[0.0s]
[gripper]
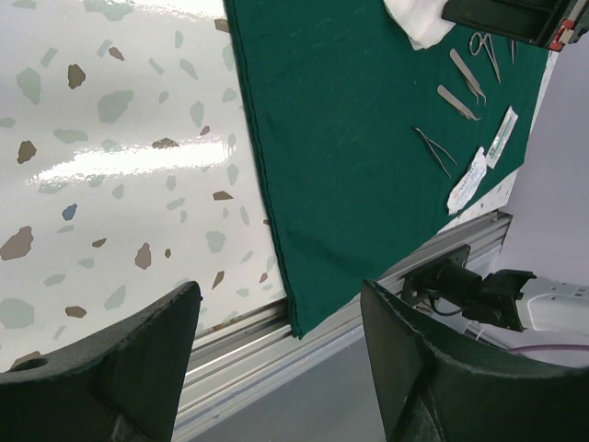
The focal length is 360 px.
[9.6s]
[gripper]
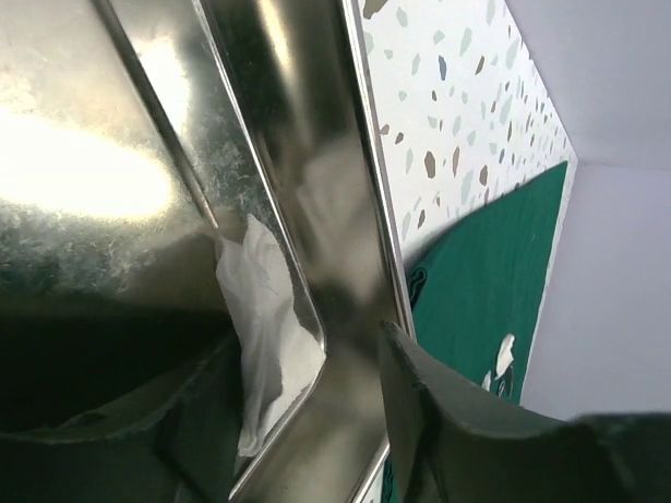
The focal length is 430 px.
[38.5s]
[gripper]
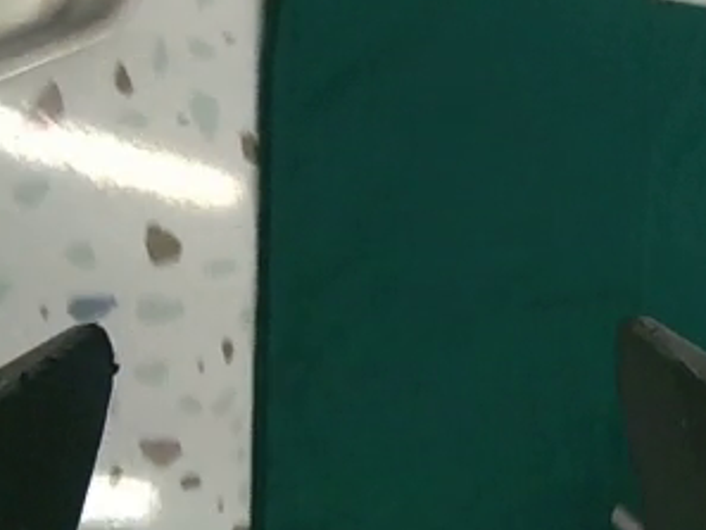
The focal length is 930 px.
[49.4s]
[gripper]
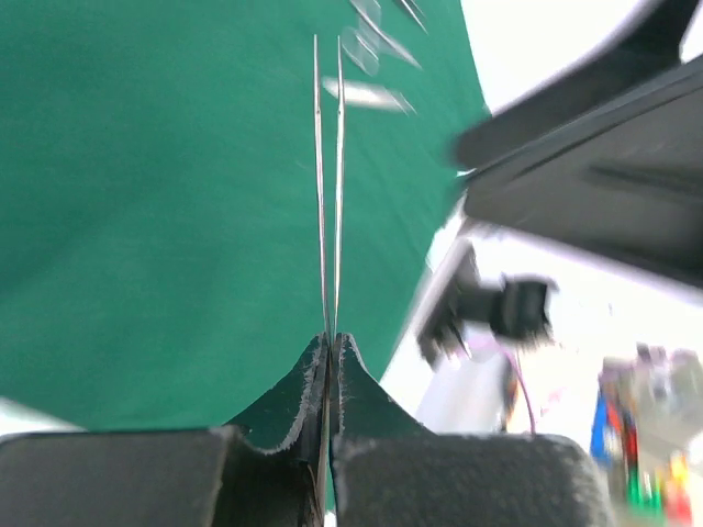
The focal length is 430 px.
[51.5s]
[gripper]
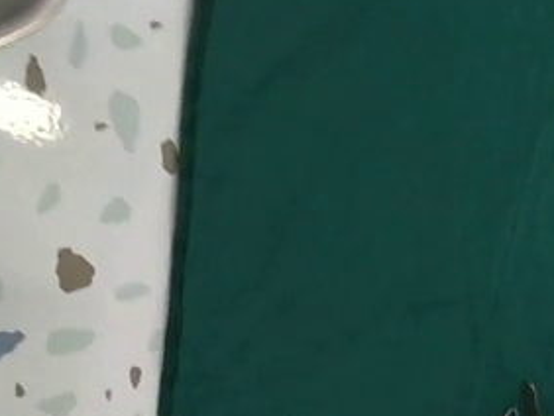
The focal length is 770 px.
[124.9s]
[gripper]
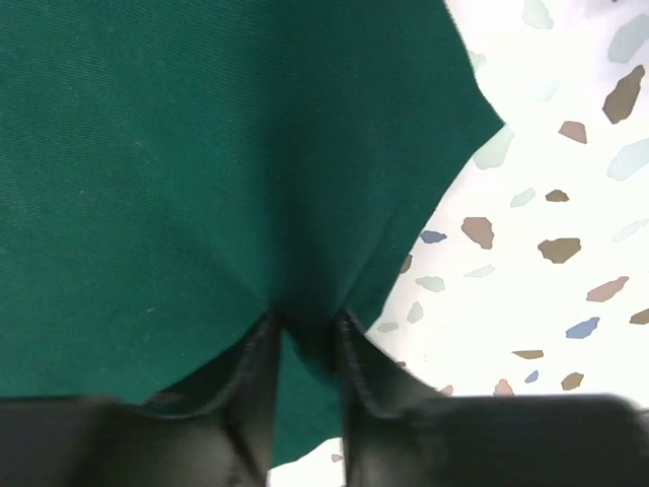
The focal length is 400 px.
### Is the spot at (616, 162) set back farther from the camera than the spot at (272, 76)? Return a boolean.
true

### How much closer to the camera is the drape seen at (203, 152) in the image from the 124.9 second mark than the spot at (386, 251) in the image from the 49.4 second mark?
30.4 cm

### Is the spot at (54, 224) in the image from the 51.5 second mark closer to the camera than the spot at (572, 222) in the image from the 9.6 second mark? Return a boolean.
true

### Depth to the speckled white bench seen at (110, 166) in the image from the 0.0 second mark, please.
around 22.1 cm

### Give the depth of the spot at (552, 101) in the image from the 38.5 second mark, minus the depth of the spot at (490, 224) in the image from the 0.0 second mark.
-19.6 cm

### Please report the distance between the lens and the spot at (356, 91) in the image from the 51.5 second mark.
around 37.1 cm

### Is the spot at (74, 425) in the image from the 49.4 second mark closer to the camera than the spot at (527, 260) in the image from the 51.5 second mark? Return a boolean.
true

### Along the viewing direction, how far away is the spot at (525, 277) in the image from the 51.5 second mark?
around 56.1 cm

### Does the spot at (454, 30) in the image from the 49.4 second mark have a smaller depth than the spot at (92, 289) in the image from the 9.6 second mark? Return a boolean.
false

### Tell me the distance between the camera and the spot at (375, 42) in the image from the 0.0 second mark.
around 32.6 cm

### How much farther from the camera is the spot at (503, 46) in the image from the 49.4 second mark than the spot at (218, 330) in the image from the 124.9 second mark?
44.0 cm

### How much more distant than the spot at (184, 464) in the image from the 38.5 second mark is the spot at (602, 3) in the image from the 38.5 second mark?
around 12.7 cm

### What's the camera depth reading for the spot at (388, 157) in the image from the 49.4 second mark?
around 41.9 cm

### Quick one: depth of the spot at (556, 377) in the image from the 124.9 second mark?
around 23.1 cm

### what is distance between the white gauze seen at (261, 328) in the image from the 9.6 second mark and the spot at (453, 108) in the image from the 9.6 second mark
around 20.7 cm

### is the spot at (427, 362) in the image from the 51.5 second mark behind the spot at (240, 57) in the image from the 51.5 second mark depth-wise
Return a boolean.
true

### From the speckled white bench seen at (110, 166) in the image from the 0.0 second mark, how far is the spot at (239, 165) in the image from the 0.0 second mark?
around 9.4 cm

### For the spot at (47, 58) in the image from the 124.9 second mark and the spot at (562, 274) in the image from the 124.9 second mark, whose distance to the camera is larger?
the spot at (562, 274) in the image from the 124.9 second mark

